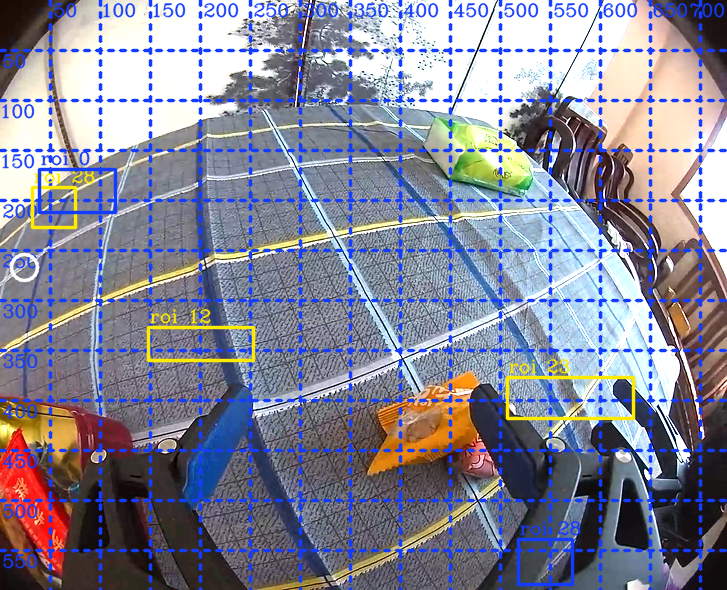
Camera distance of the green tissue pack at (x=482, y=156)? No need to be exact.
27 centimeters
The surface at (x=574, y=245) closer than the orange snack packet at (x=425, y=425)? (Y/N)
N
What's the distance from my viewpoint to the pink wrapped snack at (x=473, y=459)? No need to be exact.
13 centimeters
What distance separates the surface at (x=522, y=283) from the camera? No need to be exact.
24 centimeters
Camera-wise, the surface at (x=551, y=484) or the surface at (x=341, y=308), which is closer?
the surface at (x=551, y=484)
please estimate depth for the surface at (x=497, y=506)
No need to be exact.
14 centimeters
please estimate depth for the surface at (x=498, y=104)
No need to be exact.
68 centimeters
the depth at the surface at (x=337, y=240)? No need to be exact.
22 centimeters
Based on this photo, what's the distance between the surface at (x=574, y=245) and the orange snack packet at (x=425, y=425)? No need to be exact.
36 centimeters
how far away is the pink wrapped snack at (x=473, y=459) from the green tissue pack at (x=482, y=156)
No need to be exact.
31 centimeters
